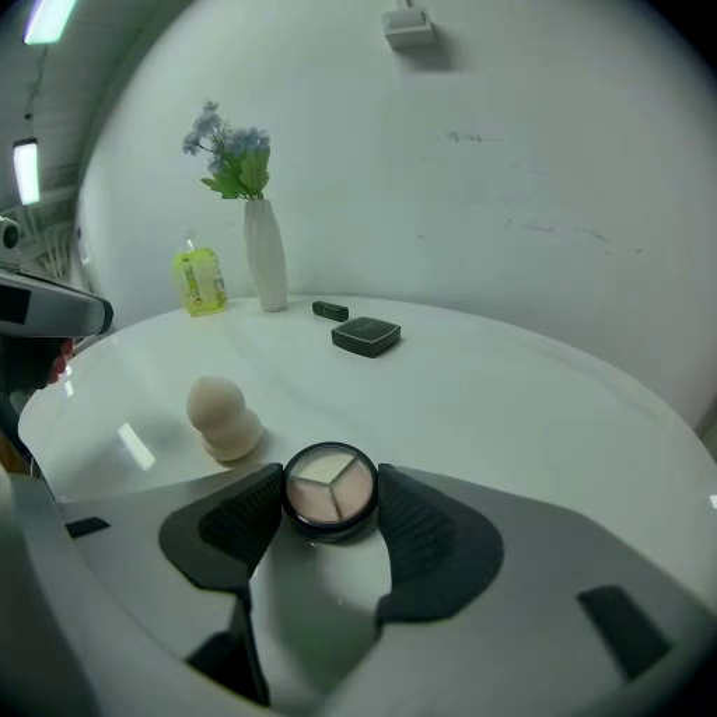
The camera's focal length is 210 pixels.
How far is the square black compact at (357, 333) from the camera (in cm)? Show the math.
True size ~ 7.5 cm
Edge pixels: (334, 328), (395, 343)
Size in the image = sqrt((395 - 334)**2 + (343 - 328)**2) = 63 px
Distance from the camera = focal length * true size / size in the image = 210 * 7.5 / 63 = 25.0 cm
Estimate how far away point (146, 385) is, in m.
0.22
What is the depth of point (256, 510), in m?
0.07
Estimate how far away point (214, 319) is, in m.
0.42
